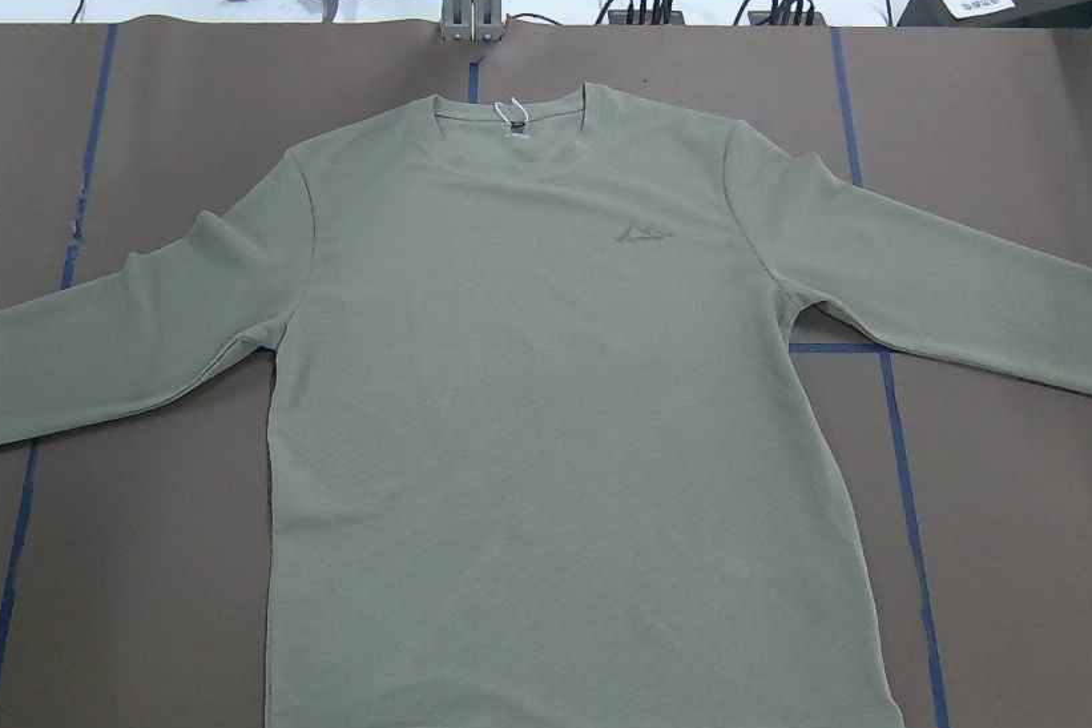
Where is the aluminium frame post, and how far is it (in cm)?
(470, 11), 99.2 cm
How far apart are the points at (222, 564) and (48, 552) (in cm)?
15.5
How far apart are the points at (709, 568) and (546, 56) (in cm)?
59.5
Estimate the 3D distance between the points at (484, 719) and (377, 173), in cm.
56.1
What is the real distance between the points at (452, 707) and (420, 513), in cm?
17.2
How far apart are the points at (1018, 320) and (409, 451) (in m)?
0.609
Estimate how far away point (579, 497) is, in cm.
84.5
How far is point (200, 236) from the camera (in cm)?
92.7
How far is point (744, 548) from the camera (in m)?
0.828
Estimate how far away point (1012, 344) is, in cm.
90.3
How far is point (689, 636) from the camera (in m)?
0.798
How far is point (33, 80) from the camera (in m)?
1.008
